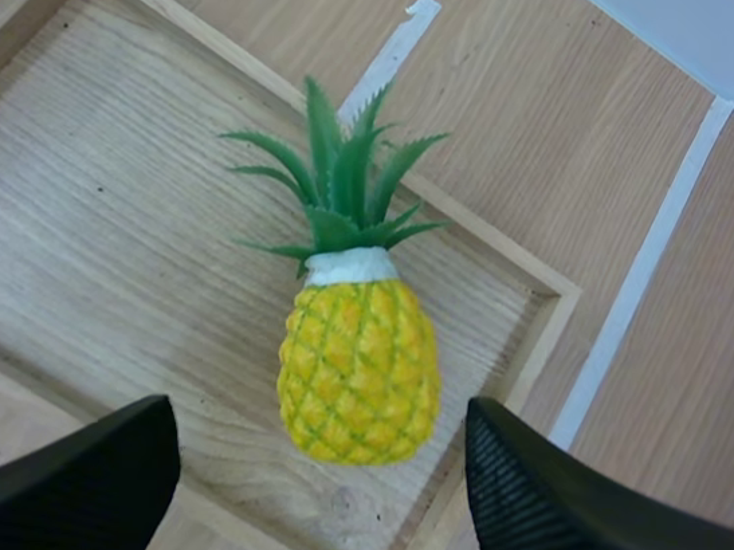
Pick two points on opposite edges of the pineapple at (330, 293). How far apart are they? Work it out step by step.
Real size: about 11.6 cm
Edge pixels: (327, 460), (334, 112)
Size in pixels = sqrt((334 - 327)^2 + (460 - 112)^2) = 348 px
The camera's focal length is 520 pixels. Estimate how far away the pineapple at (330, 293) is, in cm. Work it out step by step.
Distance from the camera = focal length * real size / size in pixels = 520 * 11.6 / 348 = 17.3 cm
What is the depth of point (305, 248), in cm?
18.2
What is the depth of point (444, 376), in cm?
22.8
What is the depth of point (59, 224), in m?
0.204
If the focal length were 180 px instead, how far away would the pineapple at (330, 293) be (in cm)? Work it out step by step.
Distance from the camera = focal length * real size / size in pixels = 180 * 11.6 / 348 = 6.0 cm
